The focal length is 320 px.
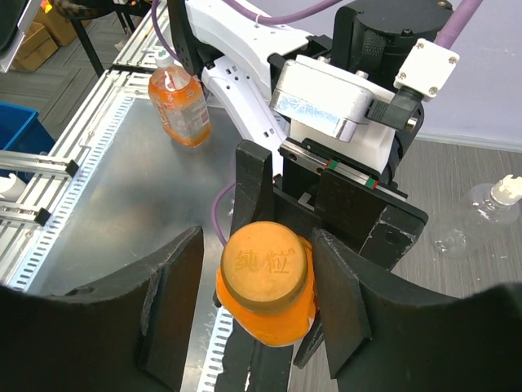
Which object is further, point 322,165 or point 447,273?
point 447,273

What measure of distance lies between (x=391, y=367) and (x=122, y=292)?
0.06 metres

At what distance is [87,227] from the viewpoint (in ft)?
1.99

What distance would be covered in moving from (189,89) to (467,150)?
0.57 meters

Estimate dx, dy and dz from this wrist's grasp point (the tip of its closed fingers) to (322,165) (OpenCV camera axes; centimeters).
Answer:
(3.7, -3.5, 3.4)

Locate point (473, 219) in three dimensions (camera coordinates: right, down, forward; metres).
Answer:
(0.306, 0.034, 0.457)

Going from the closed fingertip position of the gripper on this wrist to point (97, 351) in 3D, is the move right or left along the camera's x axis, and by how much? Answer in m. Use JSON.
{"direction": "left", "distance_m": 0.027}

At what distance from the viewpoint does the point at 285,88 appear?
5.42 inches

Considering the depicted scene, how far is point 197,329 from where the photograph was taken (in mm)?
505

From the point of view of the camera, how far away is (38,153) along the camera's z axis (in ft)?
4.41

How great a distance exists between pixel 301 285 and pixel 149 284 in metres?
0.07

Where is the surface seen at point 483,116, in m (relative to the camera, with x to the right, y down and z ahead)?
(0.479, -0.172, 0.685)

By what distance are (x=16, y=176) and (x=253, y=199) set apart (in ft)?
2.27

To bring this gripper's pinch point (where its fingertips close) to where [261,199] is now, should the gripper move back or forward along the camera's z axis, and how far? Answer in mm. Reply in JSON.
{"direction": "forward", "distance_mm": 56}

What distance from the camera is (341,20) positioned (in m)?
0.20

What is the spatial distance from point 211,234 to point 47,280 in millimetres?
296

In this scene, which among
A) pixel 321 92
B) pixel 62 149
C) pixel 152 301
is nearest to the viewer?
pixel 152 301

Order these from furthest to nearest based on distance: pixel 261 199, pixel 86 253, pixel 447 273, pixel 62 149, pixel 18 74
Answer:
pixel 18 74 → pixel 62 149 → pixel 86 253 → pixel 447 273 → pixel 261 199

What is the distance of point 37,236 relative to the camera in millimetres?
601

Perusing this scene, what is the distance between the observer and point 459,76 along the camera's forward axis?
2.036 feet

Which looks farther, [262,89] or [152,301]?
[262,89]

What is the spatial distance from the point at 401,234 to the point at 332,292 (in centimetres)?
7.1

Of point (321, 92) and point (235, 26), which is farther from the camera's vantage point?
point (235, 26)

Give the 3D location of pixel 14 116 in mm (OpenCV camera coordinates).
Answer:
(-1010, -327, 1292)

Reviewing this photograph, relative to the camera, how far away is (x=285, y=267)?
5.24 inches

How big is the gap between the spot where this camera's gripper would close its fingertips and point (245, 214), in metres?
0.06

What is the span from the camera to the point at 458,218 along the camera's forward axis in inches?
19.53
